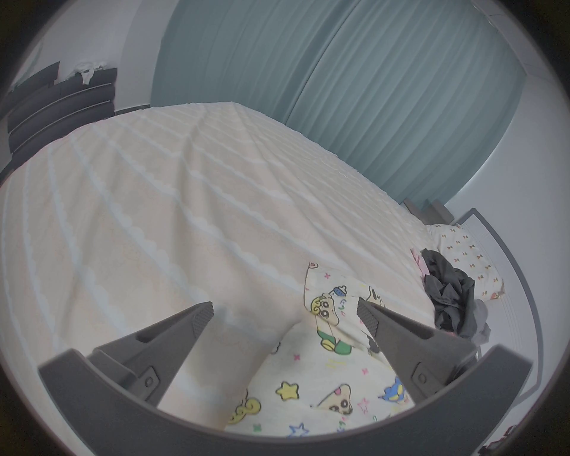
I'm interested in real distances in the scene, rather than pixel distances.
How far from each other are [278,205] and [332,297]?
18.2 cm

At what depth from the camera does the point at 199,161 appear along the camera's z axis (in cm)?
27.3

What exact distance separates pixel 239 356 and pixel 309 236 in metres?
0.204

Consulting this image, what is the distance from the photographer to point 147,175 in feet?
0.633

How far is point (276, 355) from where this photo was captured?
12.8cm

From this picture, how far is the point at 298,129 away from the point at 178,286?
1.303m

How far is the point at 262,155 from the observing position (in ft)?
1.342

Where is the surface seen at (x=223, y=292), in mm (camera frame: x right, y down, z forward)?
(-65, 69, 151)

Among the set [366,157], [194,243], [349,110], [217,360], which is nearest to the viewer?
[217,360]

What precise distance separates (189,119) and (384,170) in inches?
54.07

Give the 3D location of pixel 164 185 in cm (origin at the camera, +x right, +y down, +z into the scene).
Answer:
(-18.3, -6.6, 19.7)

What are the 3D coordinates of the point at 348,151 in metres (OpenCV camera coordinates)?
(0.523, -0.618, 1.105)

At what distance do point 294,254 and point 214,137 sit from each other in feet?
1.265

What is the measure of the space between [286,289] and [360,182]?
2.438 ft

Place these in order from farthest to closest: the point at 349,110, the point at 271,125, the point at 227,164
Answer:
the point at 349,110 > the point at 271,125 > the point at 227,164

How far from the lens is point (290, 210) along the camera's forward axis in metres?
0.291

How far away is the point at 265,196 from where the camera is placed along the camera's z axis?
0.292 m

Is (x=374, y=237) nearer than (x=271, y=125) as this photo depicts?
Yes

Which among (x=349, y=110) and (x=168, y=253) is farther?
(x=349, y=110)

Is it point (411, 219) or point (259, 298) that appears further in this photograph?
point (411, 219)

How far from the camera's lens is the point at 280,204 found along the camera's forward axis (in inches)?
11.46

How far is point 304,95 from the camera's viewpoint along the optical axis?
0.917 meters

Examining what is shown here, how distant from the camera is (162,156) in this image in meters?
0.234
